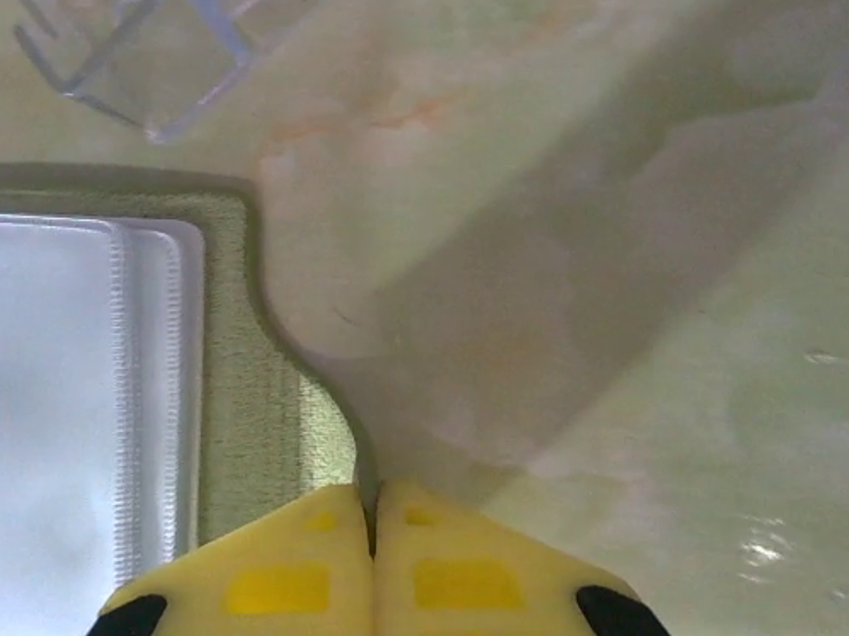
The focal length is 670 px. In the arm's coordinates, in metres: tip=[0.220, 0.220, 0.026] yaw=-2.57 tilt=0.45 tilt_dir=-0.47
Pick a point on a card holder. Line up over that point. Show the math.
Card holder: at (262, 414)
Going straight down, the gripper lands at: (393, 477)
Offset right in the picture: about -0.022 m
Offset up in the picture: about 0.010 m
Picture right, in the arm's axes = (cos(yaw), sin(yaw)) = (cos(-2.57), sin(-2.57)) = (-0.841, -0.541)
Picture up, in the arm's axes = (-sin(yaw), cos(yaw)) = (0.541, -0.841)
Move = offset right * picture right + offset up * picture up = -0.022 * (-0.841, -0.541) + 0.010 * (0.541, -0.841) = (0.024, 0.003) m
Goal = tip + move = (0.220, 0.220) + (0.024, 0.003) = (0.244, 0.223) m
Distance to move = sqrt(0.024^2 + 0.003^2) = 0.024 m
Lined up already (within 0.02 m)? 0.024 >= 0.02, so no
